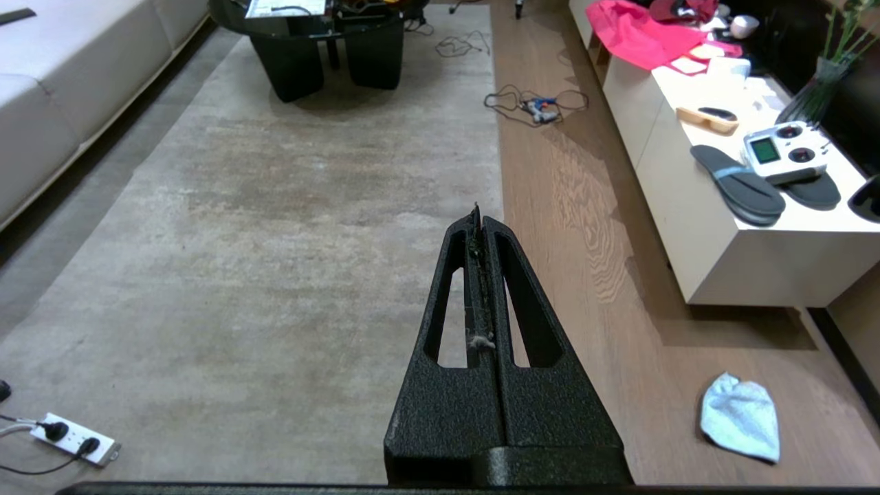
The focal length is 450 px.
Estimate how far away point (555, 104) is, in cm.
204.0
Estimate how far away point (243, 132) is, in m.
1.906
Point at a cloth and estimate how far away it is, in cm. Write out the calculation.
Position in the image: (740, 416)
Opposite edges: (732, 452), (756, 382)
Span in pixels = √((756 - 732)² + (452 - 382)²) = 74 px
True span ≈ 18.4 cm
Distance = focal length × true span / span in pixels = 450 × 18.4 / 74 = 111.9 cm
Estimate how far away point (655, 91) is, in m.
1.414
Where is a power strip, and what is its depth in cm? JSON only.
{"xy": [72, 436], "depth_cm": 104.8}
